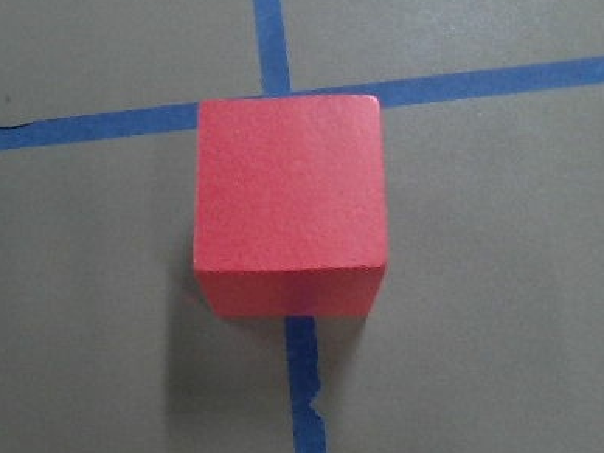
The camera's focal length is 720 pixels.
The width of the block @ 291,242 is 2 in.
